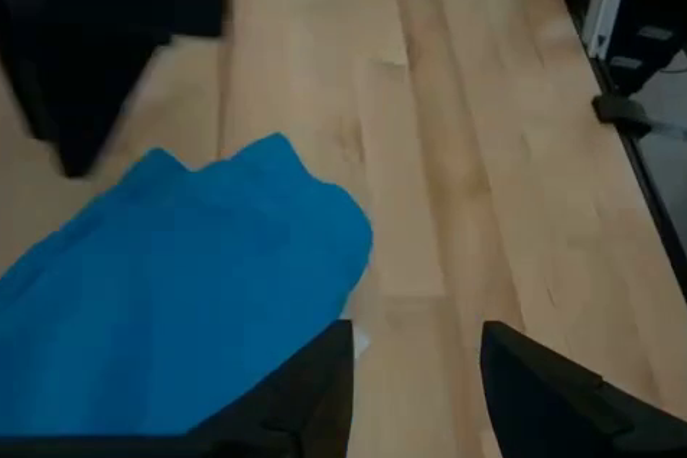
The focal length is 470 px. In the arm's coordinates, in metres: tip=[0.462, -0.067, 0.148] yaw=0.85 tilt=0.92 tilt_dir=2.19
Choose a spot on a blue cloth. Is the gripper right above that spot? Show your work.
Blue cloth: pixel (169, 296)
Going straight down, the gripper lands at: (324, 448)
Error right in the image: about -0.084 m
Error up in the image: about 0.065 m
Image right, in the arm's axes = (cos(yaw), sin(yaw)) = (cos(0.85), sin(0.85)) = (0.660, 0.751)
Image up, in the arm's axes = (-sin(yaw), cos(yaw)) = (-0.751, 0.660)
Move = error right * image right + error up * image up = -0.084 * (0.660, 0.751) + 0.065 * (-0.751, 0.660) = (-0.104, -0.020) m
Goal = tip + move = (0.462, -0.067) + (-0.104, -0.020) = (0.358, -0.087) m
Length of the move = sqrt((-0.104)^2 + (-0.020)^2) = 0.106 m
Lined up (within 0.02 m)? 0.106 >= 0.02, so no
